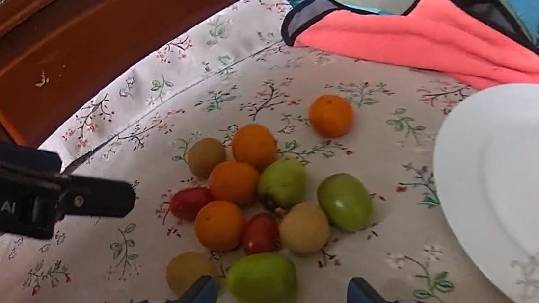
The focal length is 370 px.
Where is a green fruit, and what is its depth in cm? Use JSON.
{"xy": [346, 201], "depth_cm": 19.5}
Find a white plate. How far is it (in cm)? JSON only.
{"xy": [534, 221], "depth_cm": 17.8}
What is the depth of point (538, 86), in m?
0.232
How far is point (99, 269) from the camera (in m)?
0.231
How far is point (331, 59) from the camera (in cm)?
33.8
